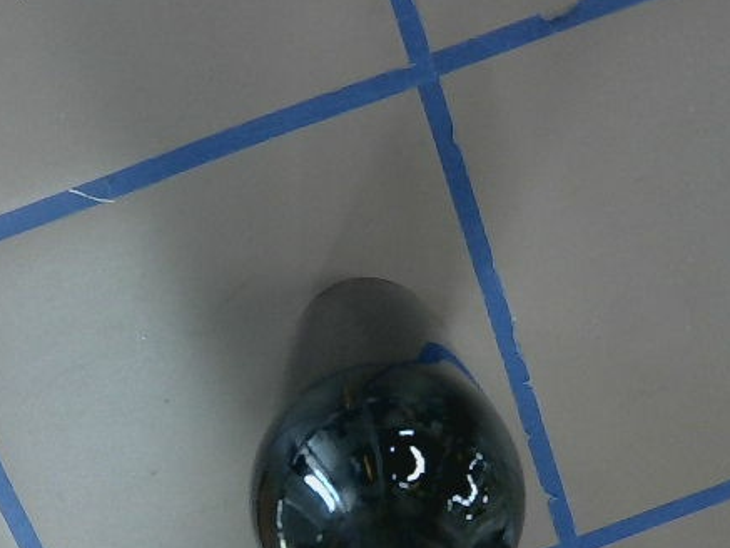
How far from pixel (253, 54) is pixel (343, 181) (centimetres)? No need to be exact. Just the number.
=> 6
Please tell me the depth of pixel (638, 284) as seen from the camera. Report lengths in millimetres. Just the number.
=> 363
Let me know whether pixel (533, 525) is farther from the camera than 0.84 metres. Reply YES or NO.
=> NO
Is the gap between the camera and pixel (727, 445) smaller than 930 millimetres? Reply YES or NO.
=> YES
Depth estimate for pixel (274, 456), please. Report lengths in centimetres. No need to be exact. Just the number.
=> 20
